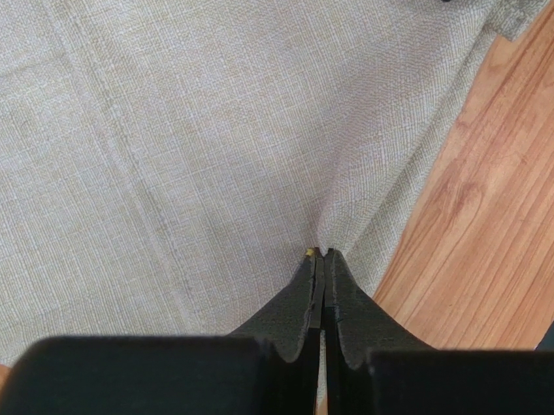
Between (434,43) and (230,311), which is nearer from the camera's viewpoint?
(434,43)

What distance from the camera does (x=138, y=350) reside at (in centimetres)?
3.5

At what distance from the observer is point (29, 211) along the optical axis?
17.7 cm

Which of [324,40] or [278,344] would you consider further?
[324,40]

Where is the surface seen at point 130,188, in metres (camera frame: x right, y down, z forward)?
(-0.056, -0.007, 0.172)

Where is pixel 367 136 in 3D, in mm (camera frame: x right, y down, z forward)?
(32, -25, 147)

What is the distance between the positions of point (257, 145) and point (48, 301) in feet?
0.341

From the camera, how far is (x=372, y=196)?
146 mm

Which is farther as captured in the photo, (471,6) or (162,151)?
(162,151)

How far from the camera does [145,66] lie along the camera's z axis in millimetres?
167

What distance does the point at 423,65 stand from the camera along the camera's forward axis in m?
0.144

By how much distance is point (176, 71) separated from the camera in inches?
6.54

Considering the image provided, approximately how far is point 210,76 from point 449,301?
0.128 metres

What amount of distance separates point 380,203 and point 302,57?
0.063m

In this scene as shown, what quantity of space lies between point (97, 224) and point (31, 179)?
31 mm

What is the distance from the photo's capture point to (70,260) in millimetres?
177

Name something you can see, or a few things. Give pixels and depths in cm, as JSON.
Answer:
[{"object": "cloth", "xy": [149, 145], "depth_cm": 17.0}]

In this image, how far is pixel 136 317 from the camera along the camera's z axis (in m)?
0.176
